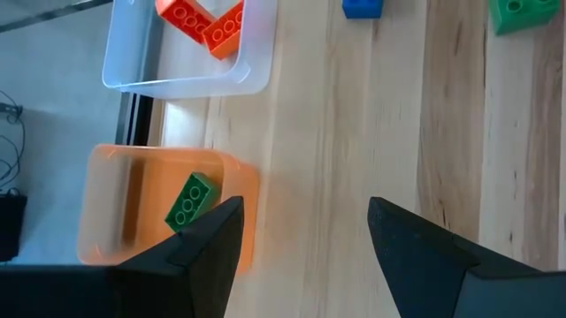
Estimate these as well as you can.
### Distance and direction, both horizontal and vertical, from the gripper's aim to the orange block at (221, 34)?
About 3.2 inches left and 3.1 inches up.

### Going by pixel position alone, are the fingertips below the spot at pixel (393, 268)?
No.

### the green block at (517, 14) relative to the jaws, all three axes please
Shift 5.8 inches right, 3.3 inches up and 4.7 inches forward.

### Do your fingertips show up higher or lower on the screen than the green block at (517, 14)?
In the photo, the fingertips appear lower than the green block at (517, 14).

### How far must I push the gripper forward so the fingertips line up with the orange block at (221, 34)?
Around 9.5 inches forward.

